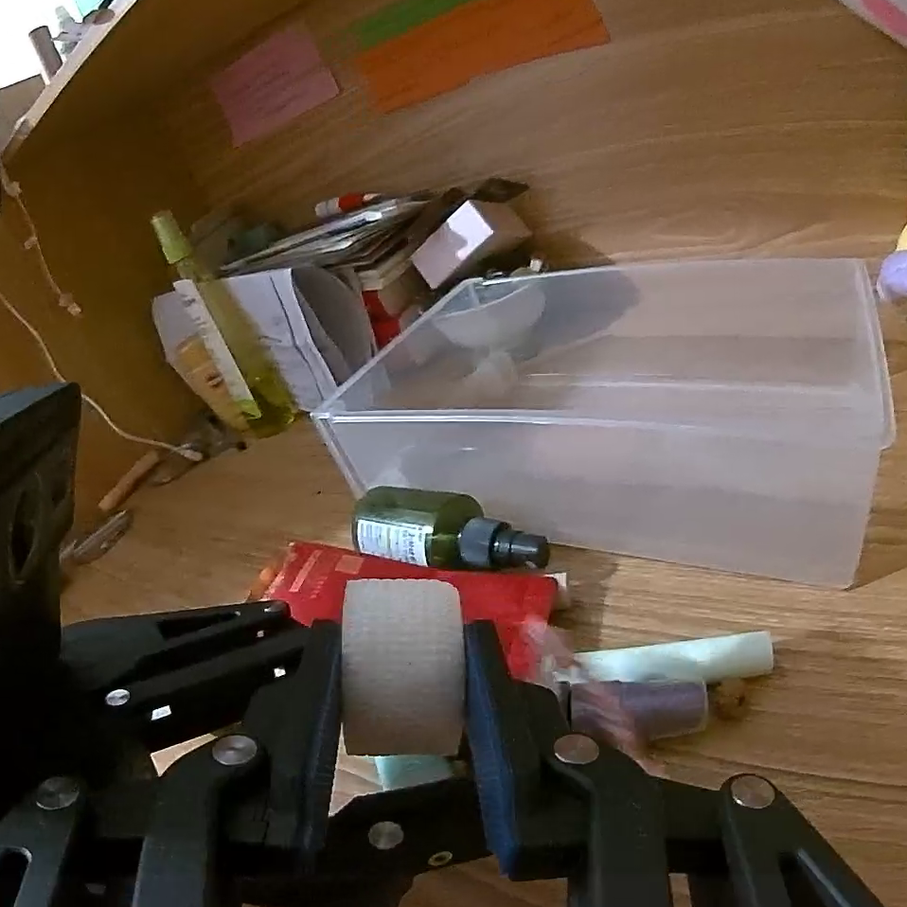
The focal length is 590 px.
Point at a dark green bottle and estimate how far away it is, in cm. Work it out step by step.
Pixel: (409, 526)
Endpoints: (448, 568), (455, 493)
Size in pixels = √((455 - 448)² + (568 - 493)²) = 75 px
Physical size ≈ 3.4 cm
Distance = focal length · physical size / size in pixels = 590 · 3.4 / 75 = 26.7 cm
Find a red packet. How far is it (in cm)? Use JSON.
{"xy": [314, 574], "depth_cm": 25.2}
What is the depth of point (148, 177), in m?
0.53
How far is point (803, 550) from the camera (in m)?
0.18
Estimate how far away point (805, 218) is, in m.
0.31
